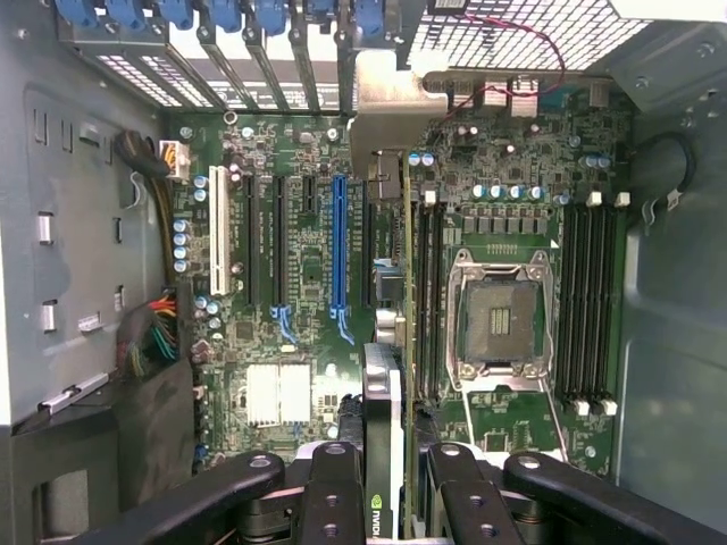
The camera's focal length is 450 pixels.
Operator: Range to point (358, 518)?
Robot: 3.1 inches
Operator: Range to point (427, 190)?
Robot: 12.2 inches
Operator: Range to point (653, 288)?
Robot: 11.6 inches
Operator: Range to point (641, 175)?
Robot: 11.9 inches
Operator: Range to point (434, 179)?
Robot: 12.3 inches
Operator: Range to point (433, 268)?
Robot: 12.4 inches
